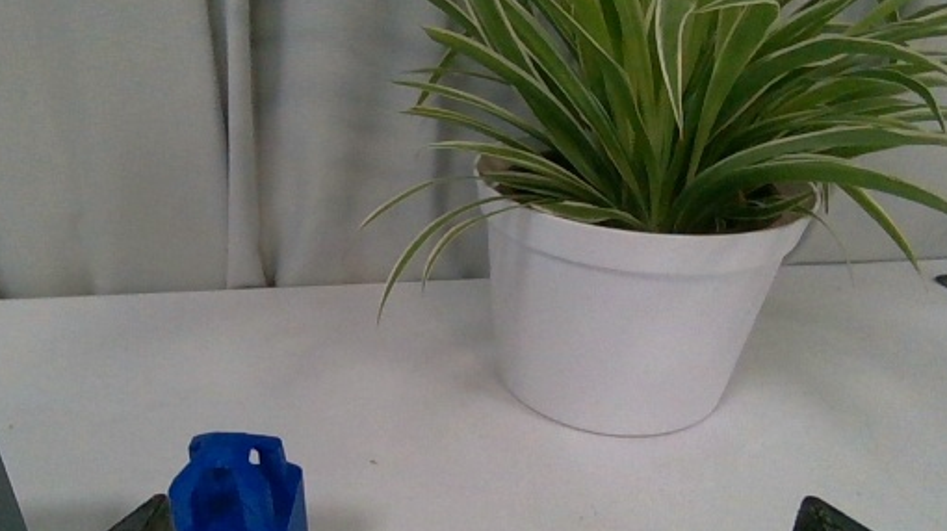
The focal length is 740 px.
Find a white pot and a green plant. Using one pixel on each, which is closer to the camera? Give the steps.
White pot: pixel (622, 327), depth ≈ 36.9 cm
Green plant: pixel (812, 49), depth ≈ 29.2 cm
Depths: 29.2 < 36.9
Closer to the camera: green plant
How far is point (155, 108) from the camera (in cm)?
48.8
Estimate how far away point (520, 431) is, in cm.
42.1
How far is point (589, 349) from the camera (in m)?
0.385
